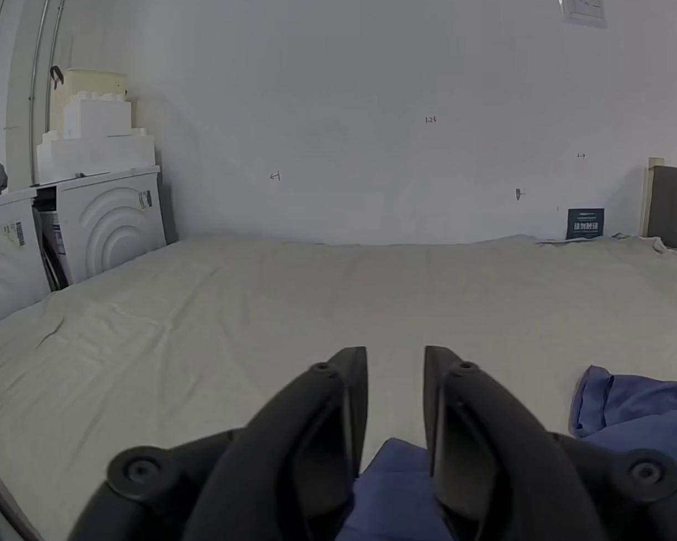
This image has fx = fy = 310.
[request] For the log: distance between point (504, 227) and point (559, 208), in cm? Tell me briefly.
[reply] Measured point to point, point (504, 227) and point (559, 208) are 24.2cm apart.
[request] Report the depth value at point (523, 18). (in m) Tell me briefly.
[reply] The estimated depth of point (523, 18) from the camera is 0.749m.
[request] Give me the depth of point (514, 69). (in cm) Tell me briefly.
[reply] Point (514, 69) is at a depth of 84.5cm.
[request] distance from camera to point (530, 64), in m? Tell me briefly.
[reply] Point (530, 64) lies at roughly 0.817m from the camera.
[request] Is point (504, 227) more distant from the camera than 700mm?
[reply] yes
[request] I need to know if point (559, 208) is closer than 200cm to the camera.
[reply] yes
